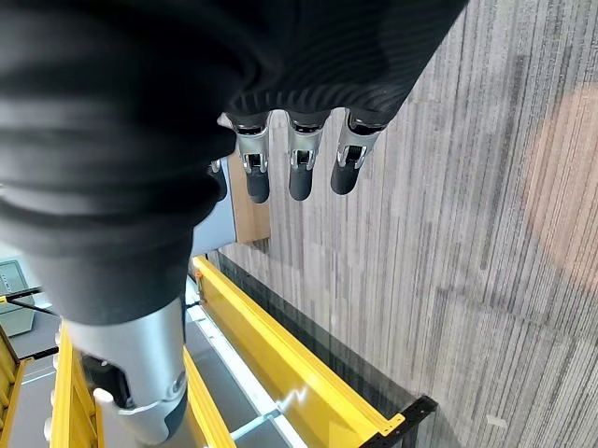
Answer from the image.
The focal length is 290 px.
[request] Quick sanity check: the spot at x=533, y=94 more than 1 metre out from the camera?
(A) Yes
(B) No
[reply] (B) No
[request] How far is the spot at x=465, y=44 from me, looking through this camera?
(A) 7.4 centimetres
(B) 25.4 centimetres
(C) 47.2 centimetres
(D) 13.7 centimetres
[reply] (C) 47.2 centimetres
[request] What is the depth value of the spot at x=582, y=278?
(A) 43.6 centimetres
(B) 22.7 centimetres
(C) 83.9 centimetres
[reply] (A) 43.6 centimetres
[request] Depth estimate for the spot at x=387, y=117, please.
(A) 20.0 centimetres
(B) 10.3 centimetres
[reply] (B) 10.3 centimetres
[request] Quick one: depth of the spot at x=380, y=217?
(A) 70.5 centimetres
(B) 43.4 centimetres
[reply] (A) 70.5 centimetres
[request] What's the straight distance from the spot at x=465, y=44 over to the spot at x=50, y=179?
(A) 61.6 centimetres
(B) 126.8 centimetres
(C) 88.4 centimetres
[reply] (A) 61.6 centimetres
